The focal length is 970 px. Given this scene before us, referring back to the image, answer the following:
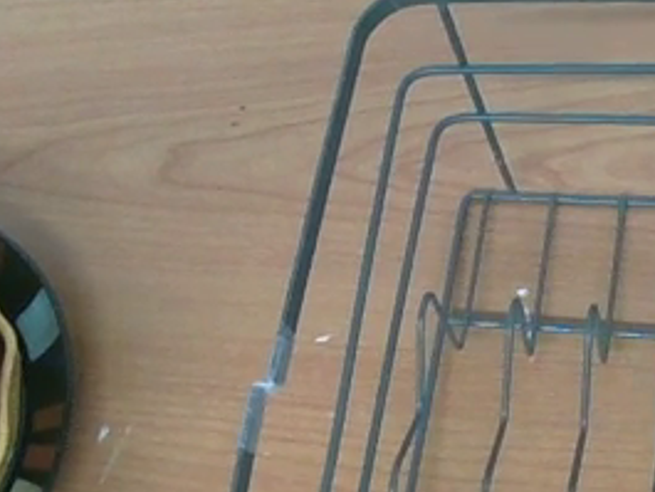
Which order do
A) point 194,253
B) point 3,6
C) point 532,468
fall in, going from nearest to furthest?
point 532,468, point 194,253, point 3,6

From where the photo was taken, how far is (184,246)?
1.588ft

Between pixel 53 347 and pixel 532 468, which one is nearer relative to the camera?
pixel 532 468

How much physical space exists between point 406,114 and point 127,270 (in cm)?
15.8

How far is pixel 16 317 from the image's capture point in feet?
1.546

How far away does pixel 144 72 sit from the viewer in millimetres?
538

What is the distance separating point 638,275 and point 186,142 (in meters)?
0.239

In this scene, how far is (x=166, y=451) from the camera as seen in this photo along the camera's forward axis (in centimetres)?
44.1

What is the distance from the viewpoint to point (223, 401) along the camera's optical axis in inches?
17.40

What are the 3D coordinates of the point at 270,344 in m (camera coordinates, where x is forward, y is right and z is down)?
(0.446, -0.026, 0.046)

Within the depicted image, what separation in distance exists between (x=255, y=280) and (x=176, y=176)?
0.257 feet

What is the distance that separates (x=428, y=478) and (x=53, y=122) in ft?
0.959

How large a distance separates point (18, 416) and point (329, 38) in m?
0.240

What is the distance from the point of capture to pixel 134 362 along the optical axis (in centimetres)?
46.6

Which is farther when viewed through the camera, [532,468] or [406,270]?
[406,270]

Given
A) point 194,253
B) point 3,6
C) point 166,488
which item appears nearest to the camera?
point 166,488

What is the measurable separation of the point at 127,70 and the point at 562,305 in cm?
27.6

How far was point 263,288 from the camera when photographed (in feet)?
1.506

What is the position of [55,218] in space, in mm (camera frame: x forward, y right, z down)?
(517, -141, -13)

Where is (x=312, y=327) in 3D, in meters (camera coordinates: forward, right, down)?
(0.443, -0.006, 0.038)

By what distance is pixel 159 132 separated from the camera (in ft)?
1.699

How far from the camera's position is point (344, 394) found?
16.64 inches
